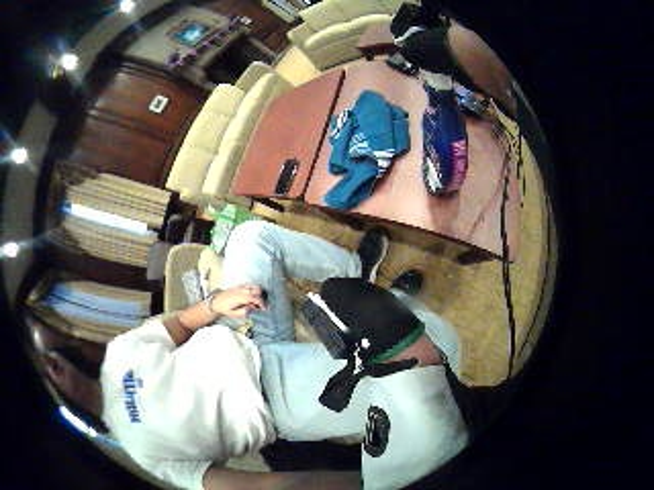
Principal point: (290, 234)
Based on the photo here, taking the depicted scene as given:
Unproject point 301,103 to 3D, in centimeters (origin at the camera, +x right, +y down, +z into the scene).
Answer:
(5.9, -68.5, 66.8)

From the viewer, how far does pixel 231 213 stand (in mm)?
913

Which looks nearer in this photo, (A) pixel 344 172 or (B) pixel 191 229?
(A) pixel 344 172

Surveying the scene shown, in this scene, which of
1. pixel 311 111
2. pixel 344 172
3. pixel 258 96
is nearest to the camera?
pixel 344 172

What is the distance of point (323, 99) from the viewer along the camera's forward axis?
552 millimetres

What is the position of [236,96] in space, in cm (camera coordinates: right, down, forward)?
(-71.3, -182.5, 159.1)

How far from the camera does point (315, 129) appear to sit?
539mm

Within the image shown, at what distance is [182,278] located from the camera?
3.209 ft

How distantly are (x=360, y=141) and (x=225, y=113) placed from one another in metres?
2.05

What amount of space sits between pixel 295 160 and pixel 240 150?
100.2 centimetres

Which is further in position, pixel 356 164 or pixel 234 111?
pixel 234 111

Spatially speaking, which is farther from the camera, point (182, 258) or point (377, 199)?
point (182, 258)

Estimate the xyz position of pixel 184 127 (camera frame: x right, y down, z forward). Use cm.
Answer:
(-214.7, -219.4, 243.8)

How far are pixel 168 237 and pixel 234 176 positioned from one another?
3.930 ft

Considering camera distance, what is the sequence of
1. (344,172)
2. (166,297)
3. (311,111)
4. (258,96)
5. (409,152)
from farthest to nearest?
(258,96), (166,297), (311,111), (344,172), (409,152)

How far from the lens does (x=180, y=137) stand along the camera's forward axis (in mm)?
2458

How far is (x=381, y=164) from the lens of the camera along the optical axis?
0.30 m

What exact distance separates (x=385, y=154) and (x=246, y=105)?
1.81 m

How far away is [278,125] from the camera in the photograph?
29.84 inches

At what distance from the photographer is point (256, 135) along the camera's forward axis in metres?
0.95

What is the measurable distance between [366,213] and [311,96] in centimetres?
69.2

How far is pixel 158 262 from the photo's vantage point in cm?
154.5

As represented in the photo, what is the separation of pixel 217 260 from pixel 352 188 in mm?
807
